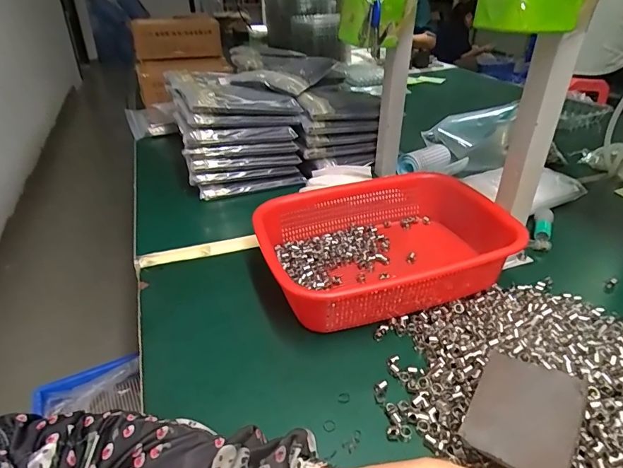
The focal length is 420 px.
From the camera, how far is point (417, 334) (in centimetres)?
43.7

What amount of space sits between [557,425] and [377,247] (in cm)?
29.7

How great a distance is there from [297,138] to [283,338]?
400 millimetres

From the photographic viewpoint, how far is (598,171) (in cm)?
81.8

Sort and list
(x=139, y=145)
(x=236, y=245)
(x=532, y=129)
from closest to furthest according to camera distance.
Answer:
(x=532, y=129), (x=236, y=245), (x=139, y=145)

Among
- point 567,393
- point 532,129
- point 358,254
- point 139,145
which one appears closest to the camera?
point 567,393

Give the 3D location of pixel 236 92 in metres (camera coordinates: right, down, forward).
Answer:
(-0.133, -0.250, 0.738)

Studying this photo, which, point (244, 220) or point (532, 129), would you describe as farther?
point (244, 220)

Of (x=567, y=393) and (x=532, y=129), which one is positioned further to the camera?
(x=532, y=129)

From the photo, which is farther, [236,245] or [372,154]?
[372,154]

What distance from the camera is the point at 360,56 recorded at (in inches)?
78.67

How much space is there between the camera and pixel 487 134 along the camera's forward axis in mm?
821

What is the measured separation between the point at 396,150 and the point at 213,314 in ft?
1.56

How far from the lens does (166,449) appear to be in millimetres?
266

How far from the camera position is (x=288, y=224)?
0.56 meters

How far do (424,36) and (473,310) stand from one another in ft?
8.05

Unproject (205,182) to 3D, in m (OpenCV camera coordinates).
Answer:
(-0.182, -0.088, 0.716)

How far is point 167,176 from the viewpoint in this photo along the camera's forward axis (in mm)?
1043

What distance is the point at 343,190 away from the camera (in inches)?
22.76

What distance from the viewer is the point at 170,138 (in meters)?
1.05

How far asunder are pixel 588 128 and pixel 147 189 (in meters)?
1.14

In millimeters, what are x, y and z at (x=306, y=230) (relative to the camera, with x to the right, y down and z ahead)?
(-6, -4, 579)

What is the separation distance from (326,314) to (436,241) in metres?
0.22
